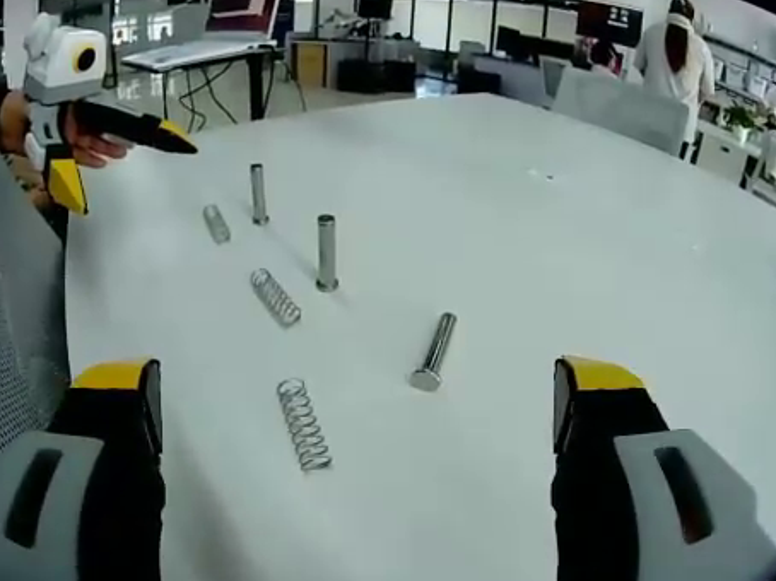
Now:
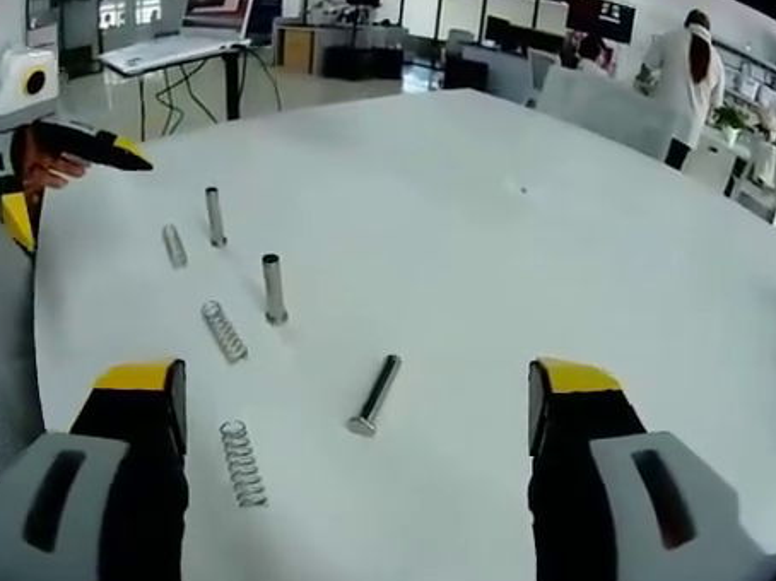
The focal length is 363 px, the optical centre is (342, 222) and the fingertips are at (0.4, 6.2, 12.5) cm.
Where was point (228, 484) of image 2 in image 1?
[289, 446]
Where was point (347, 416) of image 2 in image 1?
[411, 369]
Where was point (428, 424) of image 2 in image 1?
[487, 376]
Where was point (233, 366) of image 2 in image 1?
[287, 329]
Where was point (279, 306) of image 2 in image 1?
[331, 273]
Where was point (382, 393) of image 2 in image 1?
[442, 348]
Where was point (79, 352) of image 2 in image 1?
[120, 323]
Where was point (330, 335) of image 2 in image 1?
[383, 299]
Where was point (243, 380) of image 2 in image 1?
[298, 341]
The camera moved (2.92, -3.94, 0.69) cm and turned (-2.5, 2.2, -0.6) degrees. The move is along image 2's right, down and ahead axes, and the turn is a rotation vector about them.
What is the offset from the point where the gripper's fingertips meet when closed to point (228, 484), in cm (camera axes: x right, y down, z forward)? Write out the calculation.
In image 1: (289, 446)
Lens distortion: too large to triangulate
Depth by eye: about 15.4 cm
Right of the camera: about -6.3 cm
Down from the camera: about 14.5 cm
From the fingertips = (right, down, depth) - fingertips = (-6.3, 14.5, 15.4) - (0.4, 6.2, 12.5) = (-6.7, 8.3, 2.9) cm
If I closed now, would that point be between the fingertips? no
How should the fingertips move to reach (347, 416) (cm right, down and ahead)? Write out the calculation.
In image 1: (411, 369)
Lens distortion: too large to triangulate
Depth by eye: about 20.5 cm
Right of the camera: about 0.3 cm
Down from the camera: about 12.2 cm
From the fingertips = (right, down, depth) - fingertips = (0.3, 12.2, 20.5) - (0.4, 6.2, 12.5) = (-0.1, 6.0, 8.0) cm
If I closed now, would that point be between the fingertips? no
